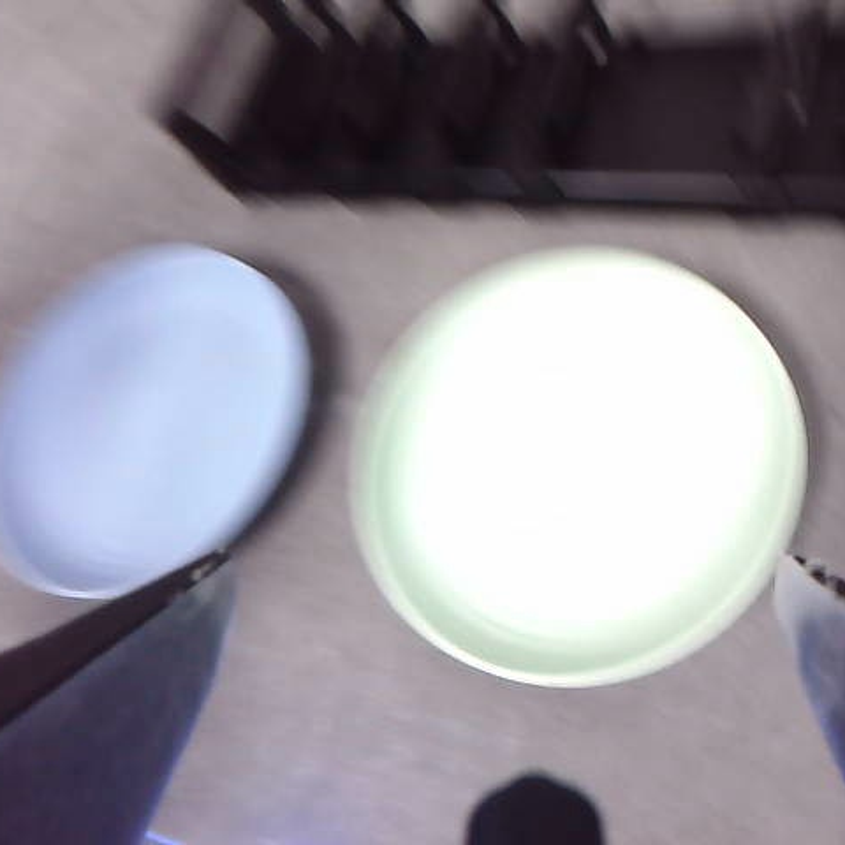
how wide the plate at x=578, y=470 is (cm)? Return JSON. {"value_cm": 20.8}
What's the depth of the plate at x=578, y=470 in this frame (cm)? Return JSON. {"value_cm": 37.4}
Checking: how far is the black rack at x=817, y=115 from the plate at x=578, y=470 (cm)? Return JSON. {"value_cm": 21.4}
